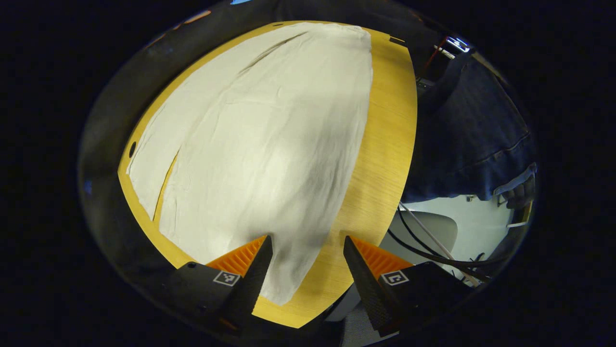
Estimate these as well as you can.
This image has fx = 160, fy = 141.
Prompt: Report the point-to-point distance between the table near 385,144 and the surface at 393,210. Don't guess: give "can't see it" if it isn't shown.
Response: 83 mm

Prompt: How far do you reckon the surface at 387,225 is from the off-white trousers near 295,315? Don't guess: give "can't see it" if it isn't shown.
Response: can't see it

Prompt: how about the trousers, is it farther than 300 mm from the camera
Don't guess: give "can't see it" if it isn't shown.
Response: No

